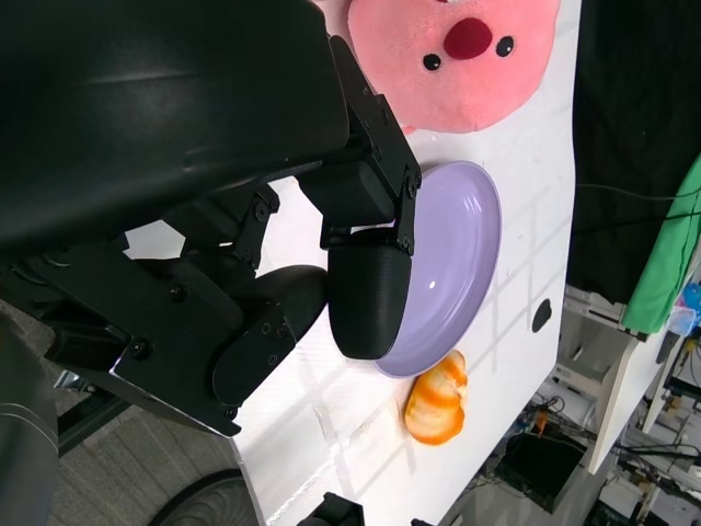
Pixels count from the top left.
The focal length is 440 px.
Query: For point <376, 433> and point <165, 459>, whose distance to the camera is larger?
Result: Point <165, 459>
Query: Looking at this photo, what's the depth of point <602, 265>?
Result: 960 mm
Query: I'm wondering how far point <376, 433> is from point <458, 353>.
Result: 131 mm
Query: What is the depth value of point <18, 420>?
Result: 366 mm
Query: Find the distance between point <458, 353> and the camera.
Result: 500 mm
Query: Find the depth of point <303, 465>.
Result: 381 mm
